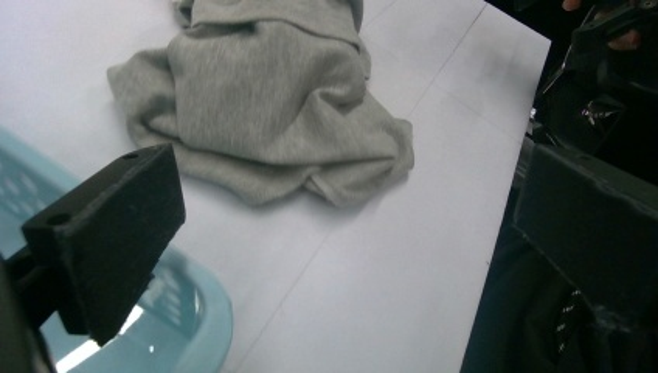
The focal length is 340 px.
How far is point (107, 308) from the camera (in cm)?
6.2
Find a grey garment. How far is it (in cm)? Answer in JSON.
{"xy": [250, 94], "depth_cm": 19.4}
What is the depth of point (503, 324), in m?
0.230
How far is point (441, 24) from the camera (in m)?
0.412
